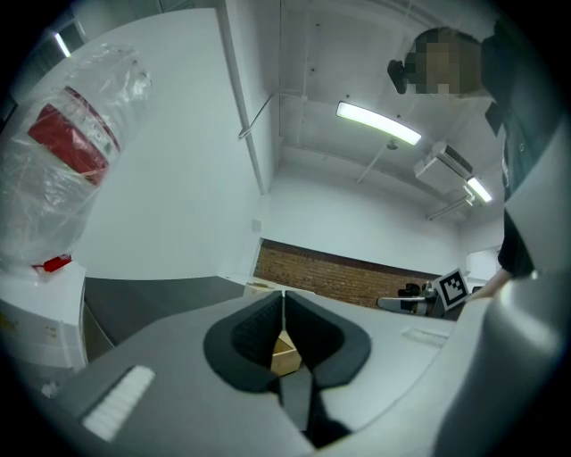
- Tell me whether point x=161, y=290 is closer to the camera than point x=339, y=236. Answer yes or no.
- yes
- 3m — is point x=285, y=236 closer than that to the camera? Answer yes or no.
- yes
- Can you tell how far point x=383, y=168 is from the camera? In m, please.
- 2.13m
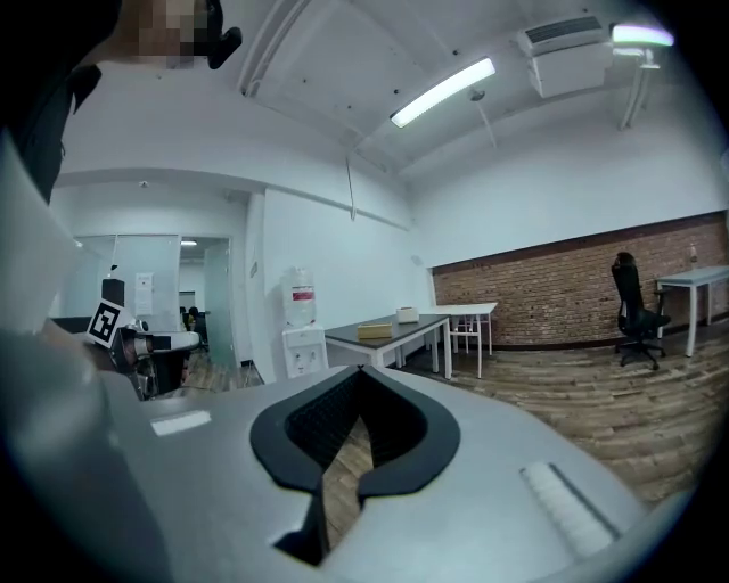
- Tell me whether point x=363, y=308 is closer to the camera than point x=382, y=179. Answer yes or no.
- yes
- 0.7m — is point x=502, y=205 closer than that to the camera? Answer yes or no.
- no
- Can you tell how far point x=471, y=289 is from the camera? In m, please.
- 2.36m
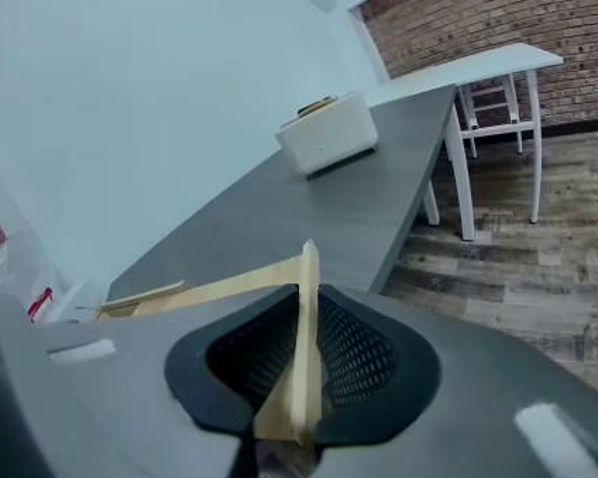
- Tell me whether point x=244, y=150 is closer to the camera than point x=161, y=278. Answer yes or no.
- no
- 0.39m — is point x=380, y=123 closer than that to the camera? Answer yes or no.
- no
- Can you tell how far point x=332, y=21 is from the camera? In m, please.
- 1.03m
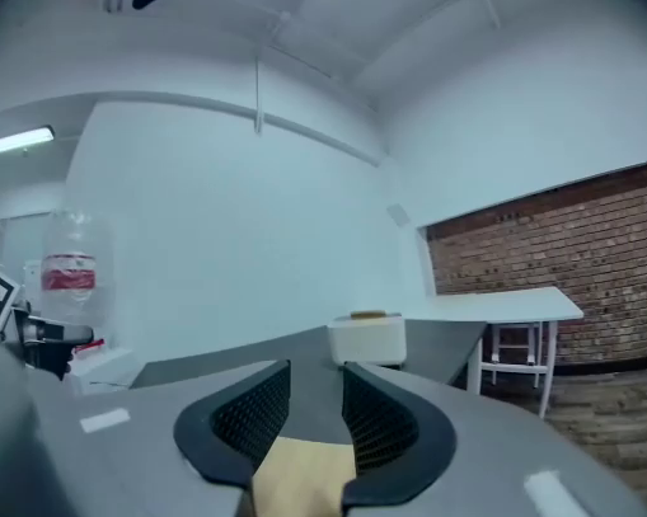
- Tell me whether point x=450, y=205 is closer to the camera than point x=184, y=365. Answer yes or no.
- no
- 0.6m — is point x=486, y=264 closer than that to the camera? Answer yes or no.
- no
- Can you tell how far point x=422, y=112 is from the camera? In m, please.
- 1.52m
